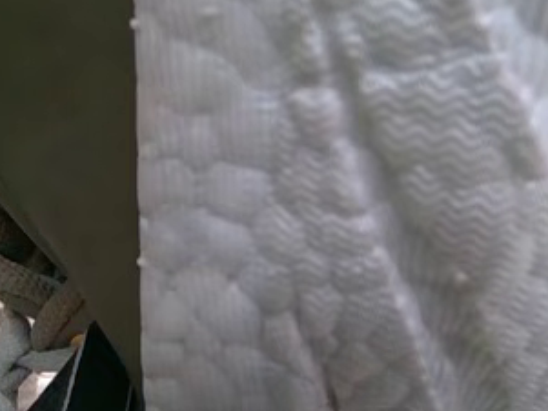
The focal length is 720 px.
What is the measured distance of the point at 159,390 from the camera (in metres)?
0.060

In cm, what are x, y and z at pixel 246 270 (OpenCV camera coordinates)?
(-0.2, 0.5, 5.8)

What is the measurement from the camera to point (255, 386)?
59 millimetres

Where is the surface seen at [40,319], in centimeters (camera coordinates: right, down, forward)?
(-3.1, 1.5, 9.2)

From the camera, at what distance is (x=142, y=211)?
0.194 ft

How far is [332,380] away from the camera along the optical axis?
0.059 meters

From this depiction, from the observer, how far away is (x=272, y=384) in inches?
2.30

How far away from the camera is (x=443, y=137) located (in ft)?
0.211

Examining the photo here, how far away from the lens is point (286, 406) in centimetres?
5.9

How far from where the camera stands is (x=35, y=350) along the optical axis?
94mm

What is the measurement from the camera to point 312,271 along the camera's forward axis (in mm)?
57

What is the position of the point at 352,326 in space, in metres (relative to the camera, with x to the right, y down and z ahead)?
(0.006, 0.010, 0.057)

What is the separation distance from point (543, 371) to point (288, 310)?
0.022 metres
